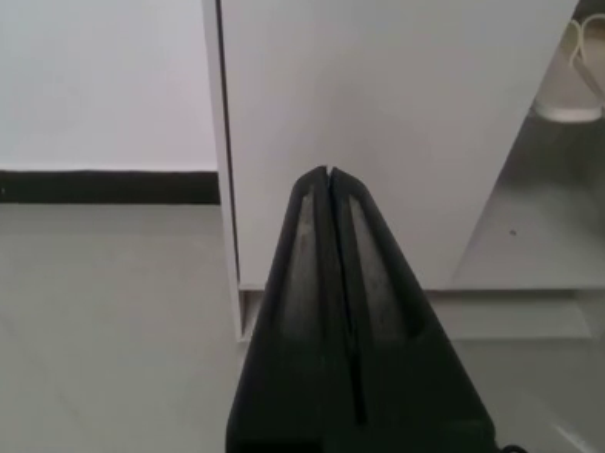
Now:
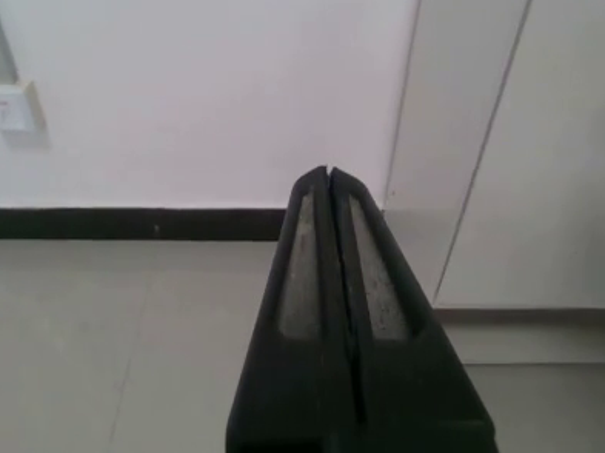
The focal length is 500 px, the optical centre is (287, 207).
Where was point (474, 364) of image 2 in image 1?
hidden
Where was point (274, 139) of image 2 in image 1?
[97, 93]
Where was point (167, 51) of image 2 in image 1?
out of view
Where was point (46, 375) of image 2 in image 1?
out of view
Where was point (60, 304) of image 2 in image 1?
out of view
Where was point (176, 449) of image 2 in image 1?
out of view
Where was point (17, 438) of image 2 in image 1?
out of view
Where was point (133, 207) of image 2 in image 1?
out of view
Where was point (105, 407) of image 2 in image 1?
out of view
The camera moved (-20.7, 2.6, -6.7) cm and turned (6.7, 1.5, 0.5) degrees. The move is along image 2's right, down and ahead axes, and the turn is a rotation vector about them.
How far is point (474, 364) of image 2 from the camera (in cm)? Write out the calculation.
In image 1: hidden, so can't triangulate
Depth ≈ 59.7 cm
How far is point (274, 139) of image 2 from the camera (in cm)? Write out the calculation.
In image 1: (97, 93)
Lens distortion: small
Without the rotation = (97, 93) rotated by (-6.7, -1.5, -0.5) degrees = (85, 154)
Disparity in x = 85 - 274 = -189 px
Pixels from centre = 85 - 287 = -202 px
Depth = (focal length * move right - pixels from centre * move ahead) / disparity = (500 * (-20.7) - (-202) * (-6.7)) / (-189) = (-10350 - 1353.4) / (-189) = -11703.4 / (-189) = 61.9 cm
